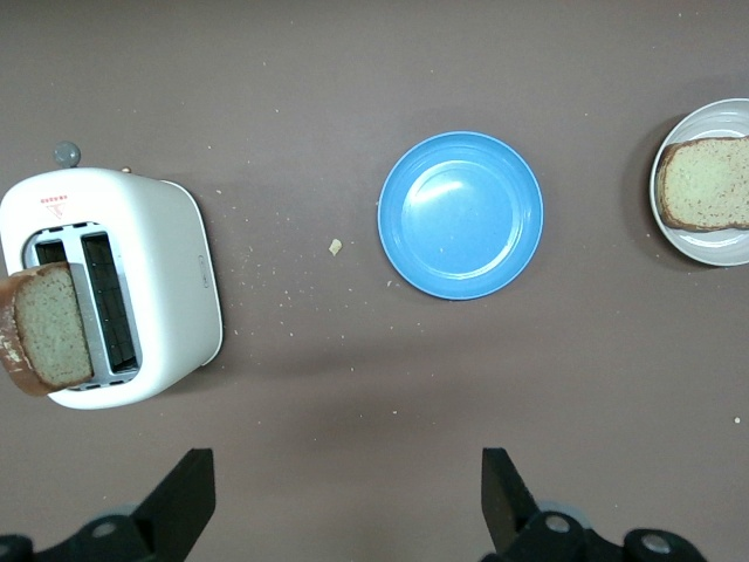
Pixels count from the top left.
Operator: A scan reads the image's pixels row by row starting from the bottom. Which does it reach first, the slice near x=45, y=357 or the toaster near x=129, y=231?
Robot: the slice
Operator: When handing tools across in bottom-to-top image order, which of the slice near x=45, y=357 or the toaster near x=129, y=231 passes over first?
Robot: the slice
